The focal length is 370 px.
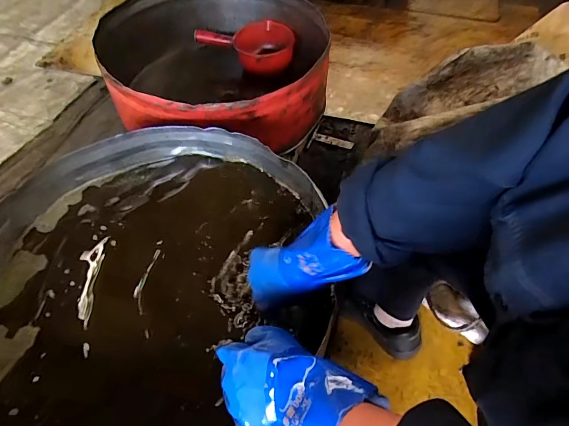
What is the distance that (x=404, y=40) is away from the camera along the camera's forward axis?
4.546 ft

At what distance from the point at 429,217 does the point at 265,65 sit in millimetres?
830

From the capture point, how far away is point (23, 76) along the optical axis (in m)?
1.37

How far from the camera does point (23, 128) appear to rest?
3.900ft

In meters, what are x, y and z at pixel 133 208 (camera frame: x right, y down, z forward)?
(-0.283, -0.009, 0.702)

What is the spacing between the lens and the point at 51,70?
54.69 inches

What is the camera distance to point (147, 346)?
0.54 metres

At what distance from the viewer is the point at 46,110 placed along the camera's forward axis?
1245 millimetres

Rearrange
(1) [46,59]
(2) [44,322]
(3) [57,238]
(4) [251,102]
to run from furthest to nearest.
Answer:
(1) [46,59]
(4) [251,102]
(3) [57,238]
(2) [44,322]

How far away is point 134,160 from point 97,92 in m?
0.70

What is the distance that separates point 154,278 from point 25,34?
1476 millimetres

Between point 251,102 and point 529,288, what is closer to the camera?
point 529,288

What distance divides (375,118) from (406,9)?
64.2 centimetres

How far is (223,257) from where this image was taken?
64.8 cm

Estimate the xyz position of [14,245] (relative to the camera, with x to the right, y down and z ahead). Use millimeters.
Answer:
(-469, 57, 655)

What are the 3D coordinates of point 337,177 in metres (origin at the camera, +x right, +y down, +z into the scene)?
(0.159, -0.106, 1.102)

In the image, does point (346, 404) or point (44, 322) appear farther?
point (44, 322)

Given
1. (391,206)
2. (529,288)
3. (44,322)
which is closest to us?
(529,288)

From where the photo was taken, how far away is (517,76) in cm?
72.6

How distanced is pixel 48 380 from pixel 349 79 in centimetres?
119.7

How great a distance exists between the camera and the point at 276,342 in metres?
0.43

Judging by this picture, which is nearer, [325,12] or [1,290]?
[1,290]

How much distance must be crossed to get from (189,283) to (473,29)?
1.42 m
